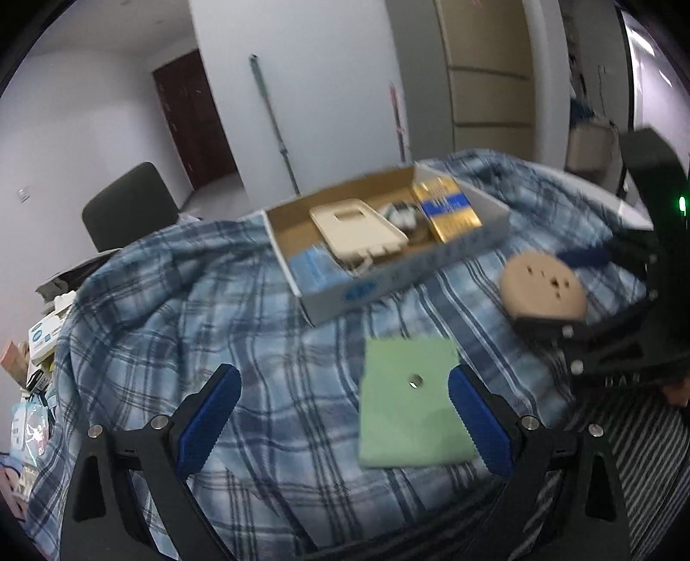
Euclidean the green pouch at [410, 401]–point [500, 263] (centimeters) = 17.6
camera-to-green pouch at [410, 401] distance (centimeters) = 15.3
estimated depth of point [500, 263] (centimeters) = 23.8
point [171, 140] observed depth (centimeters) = 277.5
